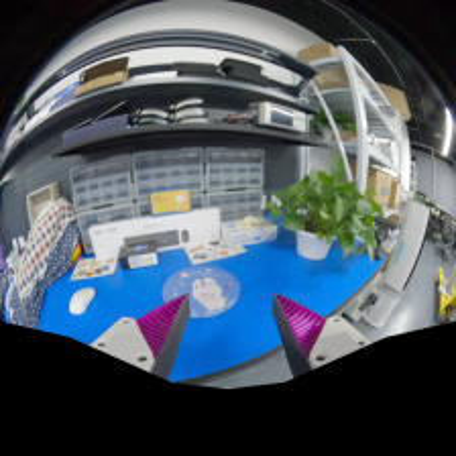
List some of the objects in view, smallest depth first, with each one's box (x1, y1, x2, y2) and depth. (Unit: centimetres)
- round mouse pad: [163, 267, 240, 318], 46.1 cm
- green potted plant: [267, 155, 383, 261], 52.0 cm
- small black box: [118, 236, 159, 269], 54.0 cm
- clear plastic storage drawer: [69, 155, 132, 212], 54.6 cm
- clear plastic storage drawer: [75, 204, 134, 252], 54.9 cm
- yellow box: [151, 189, 191, 216], 60.5 cm
- clear plastic storage drawer: [132, 149, 204, 200], 63.9 cm
- white tissue box: [222, 218, 277, 246], 66.9 cm
- clear plastic storage drawer: [206, 149, 265, 191], 71.1 cm
- green potted plant: [309, 110, 356, 140], 80.5 cm

